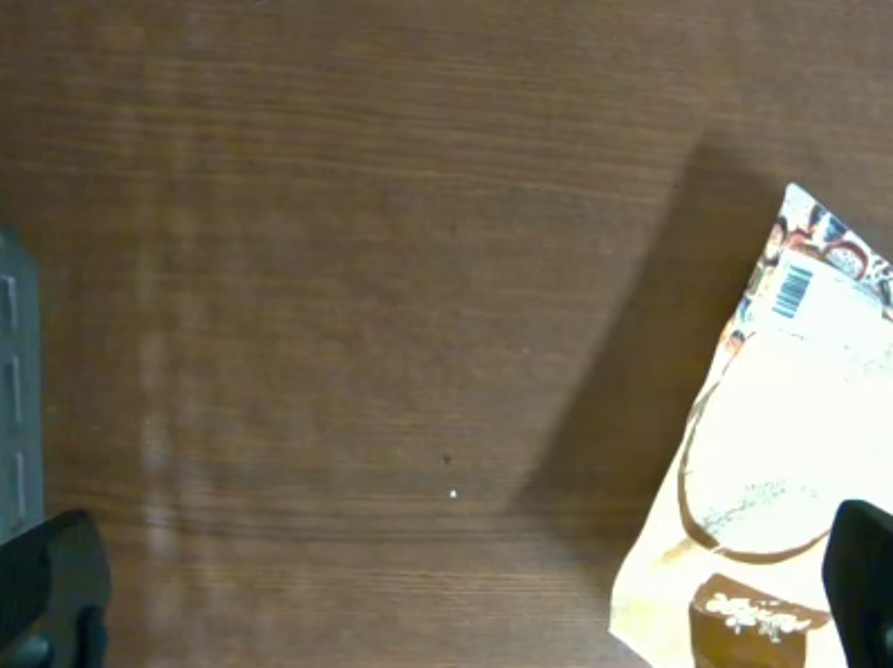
From the camera's view, is it false that the barcode is to the right of the gripper?
no
If this photo were mirrored left to right, would the barcode end up on the right half?
no
